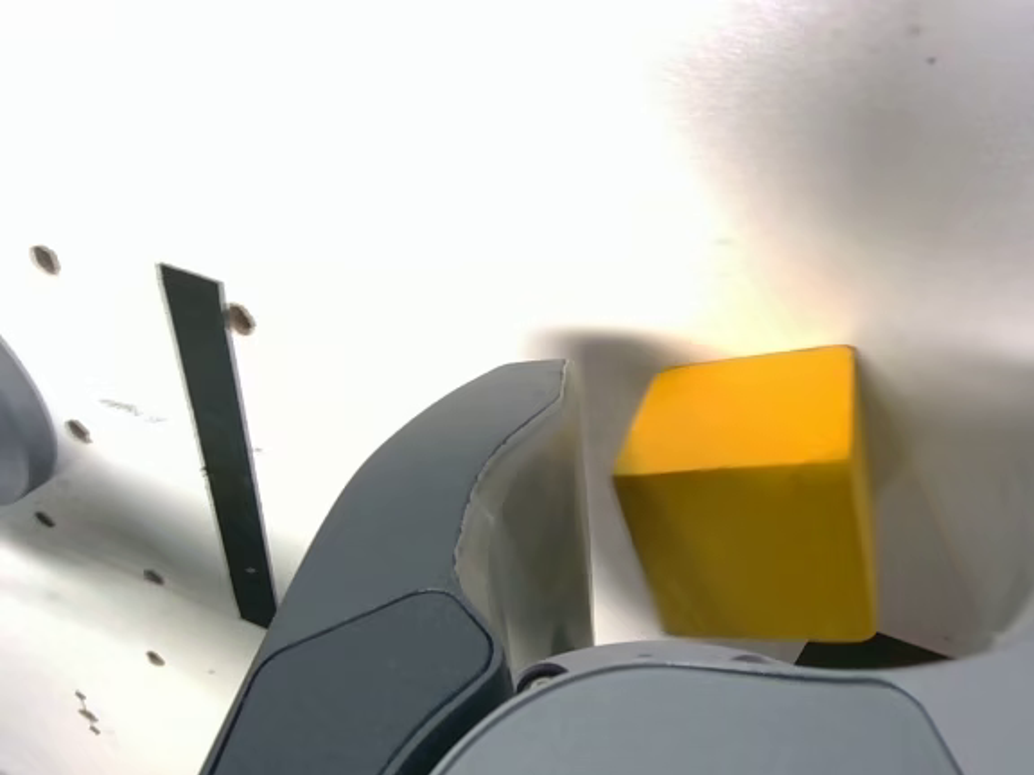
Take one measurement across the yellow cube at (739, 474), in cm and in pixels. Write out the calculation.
Real size ≈ 5.5 cm
Edge pixels: (730, 359), (754, 638)
Apparent size = √((754 − 730)² + (638 − 359)²) = 280 px
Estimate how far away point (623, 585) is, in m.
0.195
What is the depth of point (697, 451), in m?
0.121
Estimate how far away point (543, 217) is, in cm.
14.3
